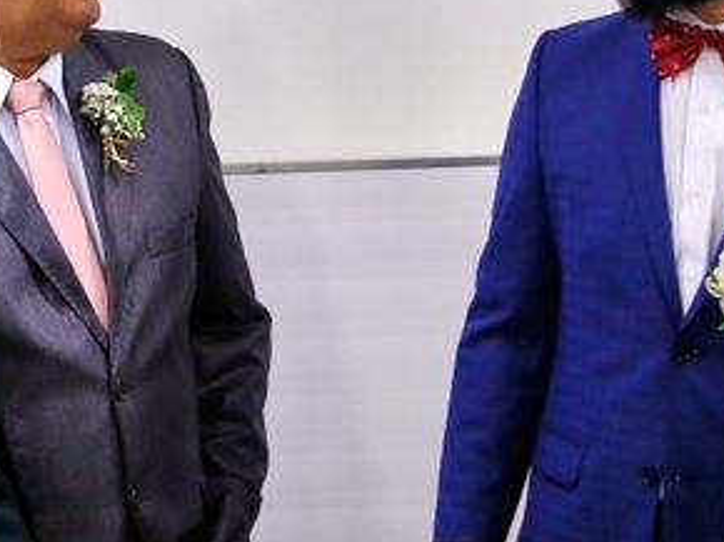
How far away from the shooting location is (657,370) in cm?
210

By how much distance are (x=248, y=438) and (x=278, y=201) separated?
1.77 ft

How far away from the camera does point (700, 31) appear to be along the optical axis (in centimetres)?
213

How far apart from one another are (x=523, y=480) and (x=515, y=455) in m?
0.05

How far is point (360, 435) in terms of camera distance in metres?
2.96

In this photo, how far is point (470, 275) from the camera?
114 inches

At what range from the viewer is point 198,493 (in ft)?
7.77

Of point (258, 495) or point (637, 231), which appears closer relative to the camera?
point (637, 231)

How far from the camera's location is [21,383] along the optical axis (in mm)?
2165

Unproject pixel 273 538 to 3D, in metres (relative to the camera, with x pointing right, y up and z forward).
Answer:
(-0.15, -0.44, 2.99)

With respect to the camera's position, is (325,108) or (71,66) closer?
(71,66)

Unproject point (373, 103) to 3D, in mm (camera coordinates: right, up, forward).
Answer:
(18, 266, 2885)

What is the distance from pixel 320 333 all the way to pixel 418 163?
0.32 meters

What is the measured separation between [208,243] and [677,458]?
2.31 ft

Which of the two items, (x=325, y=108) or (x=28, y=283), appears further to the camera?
(x=325, y=108)

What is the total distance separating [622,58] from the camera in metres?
2.19

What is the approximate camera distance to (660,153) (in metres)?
2.12

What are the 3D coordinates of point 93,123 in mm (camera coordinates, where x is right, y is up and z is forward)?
(-339, 186, 2307)

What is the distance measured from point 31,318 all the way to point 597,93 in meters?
0.73

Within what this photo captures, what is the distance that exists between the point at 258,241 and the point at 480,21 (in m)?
0.50

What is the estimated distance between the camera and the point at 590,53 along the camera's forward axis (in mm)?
2231
